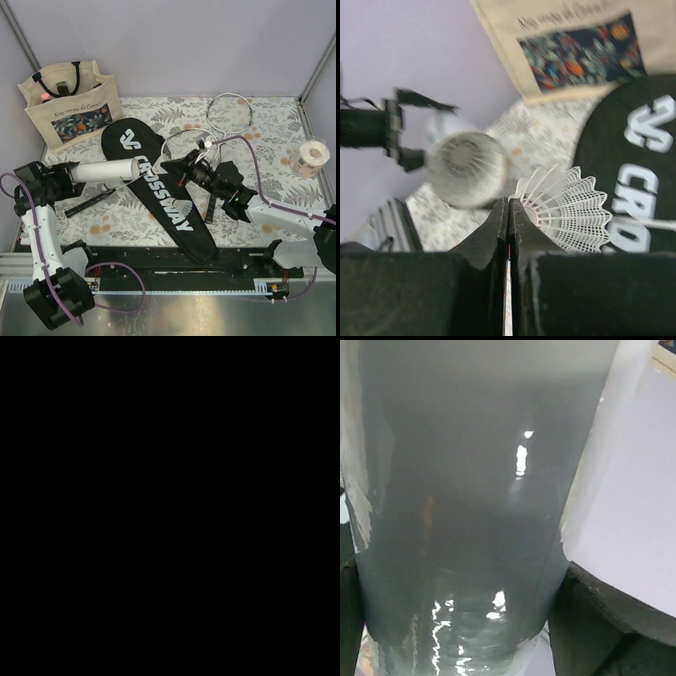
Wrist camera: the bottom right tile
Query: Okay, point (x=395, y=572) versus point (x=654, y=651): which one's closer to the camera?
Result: point (x=654, y=651)
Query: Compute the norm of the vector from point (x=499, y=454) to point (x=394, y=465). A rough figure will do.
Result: about 2 cm
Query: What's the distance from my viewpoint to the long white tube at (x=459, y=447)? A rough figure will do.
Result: about 7 cm
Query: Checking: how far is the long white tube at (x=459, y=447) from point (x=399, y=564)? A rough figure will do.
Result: about 4 cm
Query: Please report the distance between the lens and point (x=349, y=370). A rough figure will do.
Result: about 7 cm
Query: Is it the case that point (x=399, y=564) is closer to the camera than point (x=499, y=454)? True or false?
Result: false
